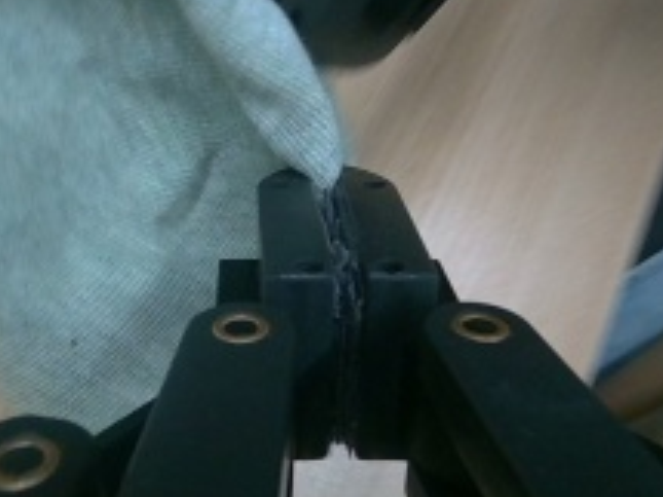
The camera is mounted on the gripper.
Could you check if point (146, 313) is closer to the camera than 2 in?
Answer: no
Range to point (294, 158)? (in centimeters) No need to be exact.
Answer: 9 cm
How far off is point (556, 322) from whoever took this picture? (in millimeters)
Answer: 154 mm
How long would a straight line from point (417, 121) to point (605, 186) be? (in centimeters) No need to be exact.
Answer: 5 cm
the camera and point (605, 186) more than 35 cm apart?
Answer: no
